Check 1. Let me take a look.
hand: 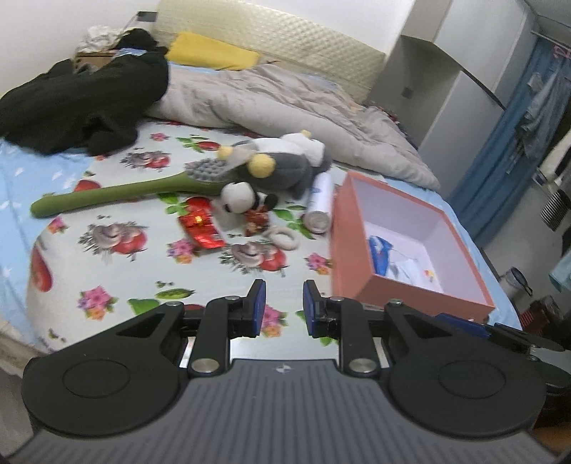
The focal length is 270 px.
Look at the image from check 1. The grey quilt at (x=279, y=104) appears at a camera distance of 874 millimetres.
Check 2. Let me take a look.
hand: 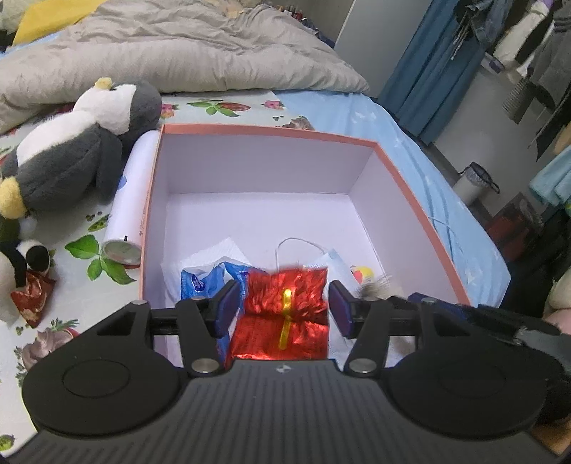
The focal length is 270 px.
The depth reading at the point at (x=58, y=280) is 239 millimetres.
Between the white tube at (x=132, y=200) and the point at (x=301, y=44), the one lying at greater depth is the point at (x=301, y=44).
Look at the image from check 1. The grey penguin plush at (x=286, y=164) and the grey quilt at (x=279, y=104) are 431 millimetres apart.
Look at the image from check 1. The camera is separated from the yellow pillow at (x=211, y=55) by 1507 millimetres.
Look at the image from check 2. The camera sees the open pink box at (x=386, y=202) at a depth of 370 millimetres.
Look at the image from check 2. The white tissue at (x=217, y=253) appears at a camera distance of 328 millimetres.
